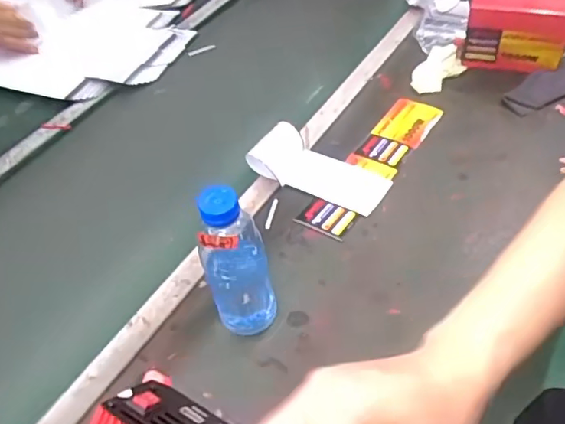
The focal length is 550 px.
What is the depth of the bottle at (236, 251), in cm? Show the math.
Edge pixels: (213, 184), (253, 335)
True size ≈ 18.0 cm
Apparent size = √((253 - 213)² + (335 - 184)²) = 156 px
Distance = focal length · true size / apparent size = 550 · 18.0 / 156 = 63.5 cm
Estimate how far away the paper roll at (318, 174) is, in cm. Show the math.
Edge pixels: (259, 140), (376, 206)
True size ≈ 20.8 cm
Apparent size = √((376 - 259)² + (206 - 140)²) = 134 px
Distance = focal length · true size / apparent size = 550 · 20.8 / 134 = 85.4 cm
